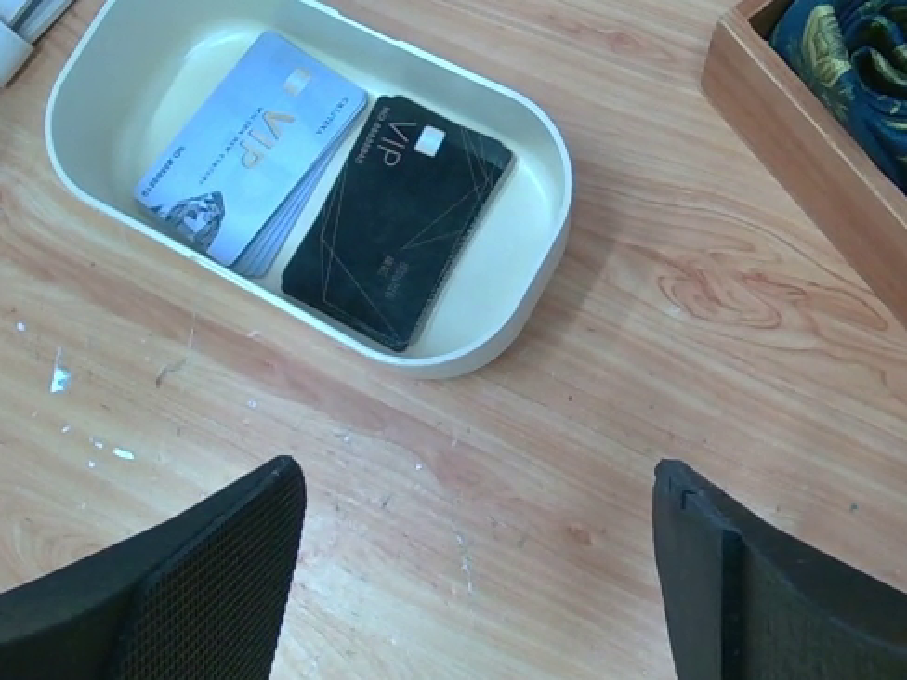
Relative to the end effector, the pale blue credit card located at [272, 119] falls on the left.
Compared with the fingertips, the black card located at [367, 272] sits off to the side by 0.047 m left.
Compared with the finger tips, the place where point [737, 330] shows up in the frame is higher.
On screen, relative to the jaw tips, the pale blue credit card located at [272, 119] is higher.
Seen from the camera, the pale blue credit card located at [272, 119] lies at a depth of 0.311 m.
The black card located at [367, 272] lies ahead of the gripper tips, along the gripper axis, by 0.140 m.
